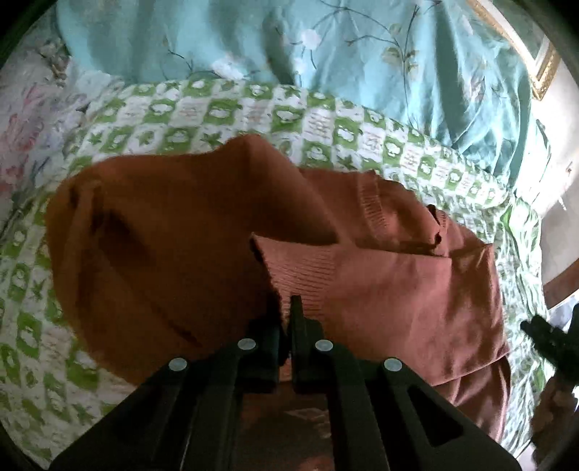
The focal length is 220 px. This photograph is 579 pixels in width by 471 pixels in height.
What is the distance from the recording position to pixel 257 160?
16.5cm

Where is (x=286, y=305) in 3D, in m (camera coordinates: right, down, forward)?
(0.000, 0.030, 0.105)

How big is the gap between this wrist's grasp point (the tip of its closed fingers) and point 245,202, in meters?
0.086

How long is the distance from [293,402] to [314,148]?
0.250 metres

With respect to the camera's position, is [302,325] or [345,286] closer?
[302,325]

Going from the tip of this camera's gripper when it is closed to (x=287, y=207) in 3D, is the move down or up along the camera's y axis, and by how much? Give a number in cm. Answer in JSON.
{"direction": "up", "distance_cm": 6.2}

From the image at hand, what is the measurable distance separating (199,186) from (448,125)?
1.320 feet

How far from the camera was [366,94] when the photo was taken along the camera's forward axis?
0.821 ft

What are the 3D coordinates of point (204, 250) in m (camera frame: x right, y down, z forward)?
(-0.062, 0.005, 0.162)

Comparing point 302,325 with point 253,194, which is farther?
point 253,194

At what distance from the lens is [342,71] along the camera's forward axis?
22.4cm

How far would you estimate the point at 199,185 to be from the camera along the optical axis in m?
0.181

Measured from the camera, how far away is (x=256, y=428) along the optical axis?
0.395ft

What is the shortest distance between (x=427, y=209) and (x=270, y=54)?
0.921 ft

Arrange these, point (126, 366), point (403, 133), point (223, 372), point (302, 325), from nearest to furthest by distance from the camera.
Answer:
1. point (223, 372)
2. point (302, 325)
3. point (126, 366)
4. point (403, 133)

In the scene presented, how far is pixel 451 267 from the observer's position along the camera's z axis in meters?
0.248

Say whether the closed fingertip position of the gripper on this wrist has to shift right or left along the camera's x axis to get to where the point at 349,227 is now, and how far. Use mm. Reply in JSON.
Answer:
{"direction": "right", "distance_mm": 64}

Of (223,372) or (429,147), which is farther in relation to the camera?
(429,147)

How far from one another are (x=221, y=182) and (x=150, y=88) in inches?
8.22

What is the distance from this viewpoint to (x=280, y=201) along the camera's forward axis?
169 mm

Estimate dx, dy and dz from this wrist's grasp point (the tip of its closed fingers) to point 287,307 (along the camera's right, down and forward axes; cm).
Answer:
(0.1, -0.4, -2.6)

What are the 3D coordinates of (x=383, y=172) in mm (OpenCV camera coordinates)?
(128, -93, 262)

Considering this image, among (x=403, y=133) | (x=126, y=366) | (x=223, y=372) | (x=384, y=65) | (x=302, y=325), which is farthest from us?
(x=403, y=133)

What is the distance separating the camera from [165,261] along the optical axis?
155 mm

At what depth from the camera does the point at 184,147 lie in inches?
7.92

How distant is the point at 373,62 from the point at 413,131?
0.396 ft

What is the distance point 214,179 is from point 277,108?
0.133 m
